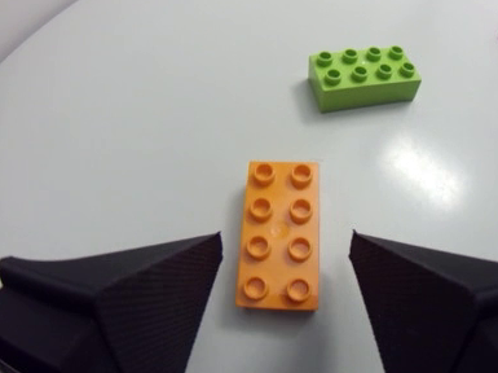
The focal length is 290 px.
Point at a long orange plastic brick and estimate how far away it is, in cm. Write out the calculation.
Location: (278, 260)
Endpoints: (241, 236), (318, 236)
Size in pixels = 318 - 241 = 77 px
Real size: about 3.1 cm
Depth = focal length * real size / size in pixels = 290 * 3.1 / 77 = 11.7 cm
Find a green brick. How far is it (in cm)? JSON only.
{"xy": [368, 77], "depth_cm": 15.8}
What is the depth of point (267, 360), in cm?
10.4
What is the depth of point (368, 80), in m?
0.156
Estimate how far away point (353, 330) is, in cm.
10.9
